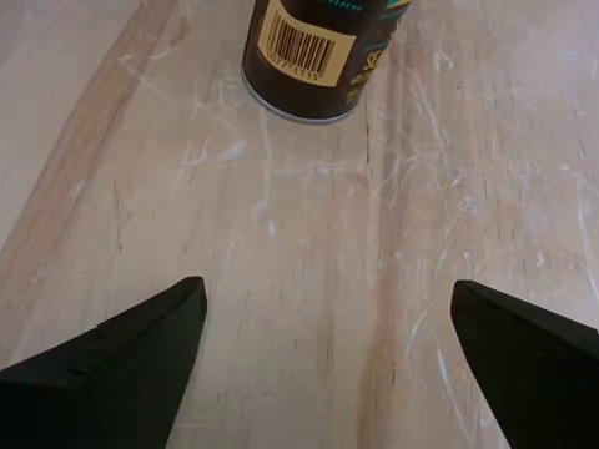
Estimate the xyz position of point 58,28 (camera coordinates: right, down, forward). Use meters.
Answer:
(-0.092, -0.075, 0.149)

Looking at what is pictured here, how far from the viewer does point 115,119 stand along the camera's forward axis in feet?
0.443

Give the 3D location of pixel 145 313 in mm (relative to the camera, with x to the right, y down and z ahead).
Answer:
(-32, 18, 81)

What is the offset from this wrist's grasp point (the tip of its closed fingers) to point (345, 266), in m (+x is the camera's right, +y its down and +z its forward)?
(0.009, -0.007, 0.021)

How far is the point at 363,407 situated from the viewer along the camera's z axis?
4.36 inches

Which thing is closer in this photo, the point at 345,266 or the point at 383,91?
the point at 345,266

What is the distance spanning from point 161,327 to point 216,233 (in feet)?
0.160

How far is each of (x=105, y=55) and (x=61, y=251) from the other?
0.265 feet

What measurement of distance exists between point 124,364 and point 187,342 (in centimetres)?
2.8

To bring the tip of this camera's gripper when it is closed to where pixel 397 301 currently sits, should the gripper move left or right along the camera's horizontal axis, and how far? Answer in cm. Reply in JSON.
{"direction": "right", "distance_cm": 2.6}

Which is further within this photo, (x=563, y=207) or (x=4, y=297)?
(x=563, y=207)

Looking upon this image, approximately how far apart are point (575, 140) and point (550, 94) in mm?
29

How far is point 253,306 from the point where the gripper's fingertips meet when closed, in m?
0.020

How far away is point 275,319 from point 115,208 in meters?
0.059

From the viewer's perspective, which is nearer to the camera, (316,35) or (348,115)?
(316,35)

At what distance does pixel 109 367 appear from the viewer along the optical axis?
0.062 metres

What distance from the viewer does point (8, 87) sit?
0.428 feet

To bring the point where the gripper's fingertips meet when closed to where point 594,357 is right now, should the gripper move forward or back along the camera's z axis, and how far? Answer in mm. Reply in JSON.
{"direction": "back", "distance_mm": 45}

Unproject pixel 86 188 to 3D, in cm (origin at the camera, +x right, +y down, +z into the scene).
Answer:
(-6.5, -1.1, 12.0)

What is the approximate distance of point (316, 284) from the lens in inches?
4.90

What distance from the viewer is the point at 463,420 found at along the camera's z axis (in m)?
0.116

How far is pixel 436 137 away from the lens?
6.67 inches

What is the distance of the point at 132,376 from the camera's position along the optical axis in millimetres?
68

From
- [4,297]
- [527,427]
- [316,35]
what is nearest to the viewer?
[527,427]

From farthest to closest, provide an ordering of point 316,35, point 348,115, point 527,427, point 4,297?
1. point 348,115
2. point 316,35
3. point 4,297
4. point 527,427

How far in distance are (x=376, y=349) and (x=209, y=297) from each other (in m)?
0.051

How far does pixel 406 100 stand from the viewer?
17.6cm
